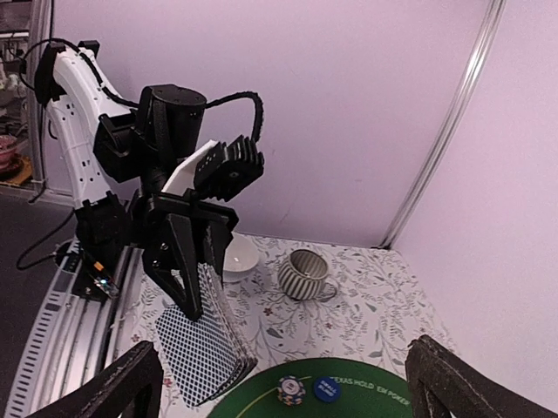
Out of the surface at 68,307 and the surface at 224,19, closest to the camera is the surface at 68,307.
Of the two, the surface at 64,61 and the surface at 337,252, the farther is the surface at 337,252.
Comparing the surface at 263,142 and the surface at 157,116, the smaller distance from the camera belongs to the surface at 157,116.
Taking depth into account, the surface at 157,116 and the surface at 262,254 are 0.484 metres apart.
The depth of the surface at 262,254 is 0.686 metres.
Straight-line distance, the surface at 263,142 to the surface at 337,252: 0.348 metres.
